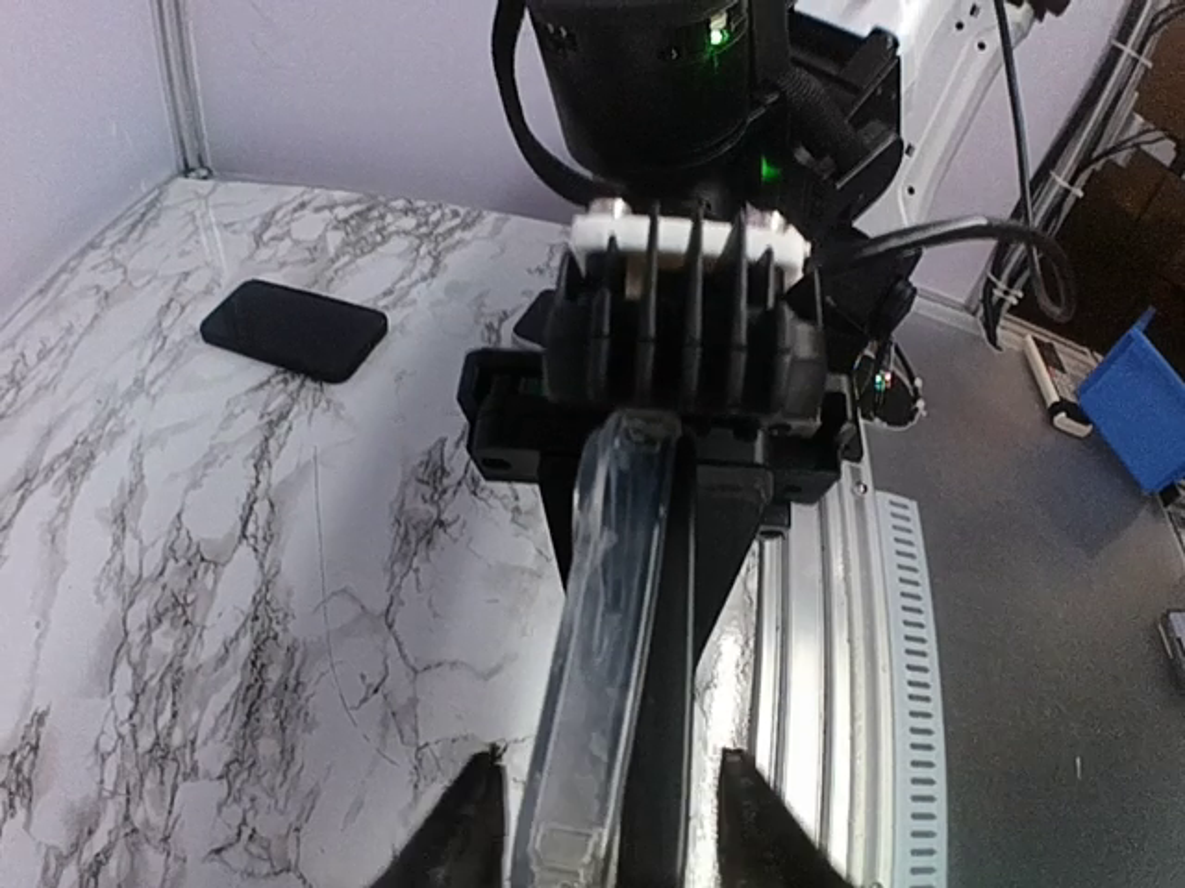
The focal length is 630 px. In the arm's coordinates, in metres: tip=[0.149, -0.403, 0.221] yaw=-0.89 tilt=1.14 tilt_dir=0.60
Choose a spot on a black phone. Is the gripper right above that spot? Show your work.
Black phone: at (310, 333)
Spot straight below the gripper: (536, 858)
Error right in the picture ≈ -0.193 m
Error up in the picture ≈ 0.332 m
Picture right, in the arm's axes = (cos(yaw), sin(yaw)) = (cos(-0.89), sin(-0.89)) = (0.629, -0.777)
Picture up, in the arm's axes = (-sin(yaw), cos(yaw)) = (0.777, 0.629)
Move = error right × picture right + error up × picture up = -0.193 × (0.629, -0.777) + 0.332 × (0.777, 0.629) = (0.137, 0.359) m
Goal = tip + move = (0.149, -0.403) + (0.137, 0.359) = (0.286, -0.044) m
Distance to move = √(0.137² + 0.359²) = 0.384 m
Lined up (within 0.02 m)? 0.384 ≥ 0.02, so no
